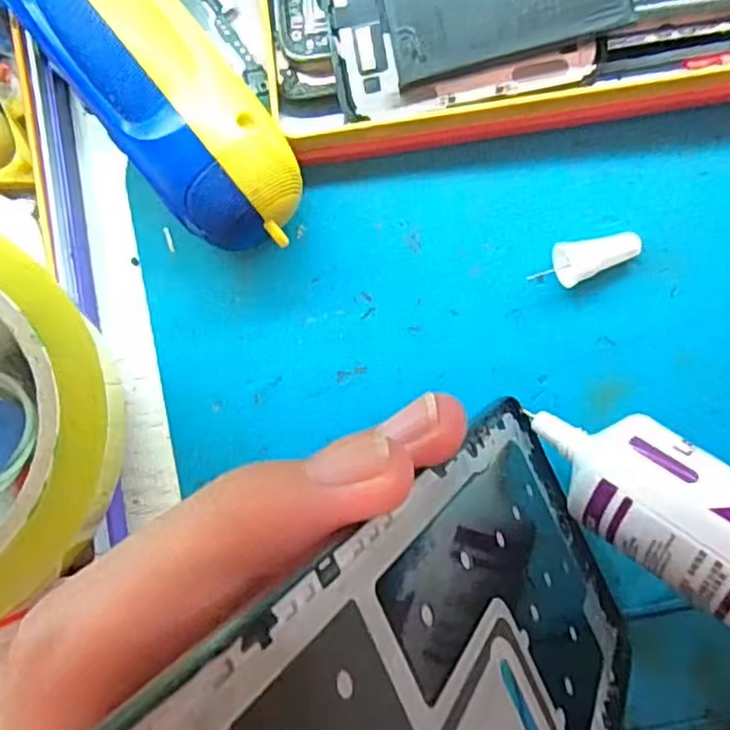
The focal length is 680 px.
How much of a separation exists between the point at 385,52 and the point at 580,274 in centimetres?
7.8

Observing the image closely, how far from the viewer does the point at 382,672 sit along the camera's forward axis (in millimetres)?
85

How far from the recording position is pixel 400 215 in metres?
0.195

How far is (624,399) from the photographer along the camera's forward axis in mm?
185

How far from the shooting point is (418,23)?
175mm

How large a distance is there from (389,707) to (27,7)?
17.9 cm

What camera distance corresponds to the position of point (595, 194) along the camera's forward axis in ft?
0.630

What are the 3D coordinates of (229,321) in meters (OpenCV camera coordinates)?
(-0.039, -0.013, 0.195)

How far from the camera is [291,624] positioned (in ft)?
0.247

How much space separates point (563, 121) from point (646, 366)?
7.2 cm

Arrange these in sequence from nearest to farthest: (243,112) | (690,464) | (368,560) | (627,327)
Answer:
(368,560)
(690,464)
(243,112)
(627,327)

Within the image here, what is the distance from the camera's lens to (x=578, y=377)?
186 mm

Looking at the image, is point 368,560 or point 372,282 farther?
point 372,282

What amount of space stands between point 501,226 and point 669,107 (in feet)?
0.185

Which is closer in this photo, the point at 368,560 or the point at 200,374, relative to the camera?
the point at 368,560

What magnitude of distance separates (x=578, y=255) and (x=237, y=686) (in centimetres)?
14.9

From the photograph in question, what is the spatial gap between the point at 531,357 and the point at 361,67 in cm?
9.1

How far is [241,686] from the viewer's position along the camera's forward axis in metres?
0.066

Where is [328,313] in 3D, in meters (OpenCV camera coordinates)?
(-0.011, -0.015, 0.193)

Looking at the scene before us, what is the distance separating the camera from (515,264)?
0.191m

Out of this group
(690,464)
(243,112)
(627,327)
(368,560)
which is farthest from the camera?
(627,327)

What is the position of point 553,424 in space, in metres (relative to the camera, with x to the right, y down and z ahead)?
(0.046, 0.015, 0.168)
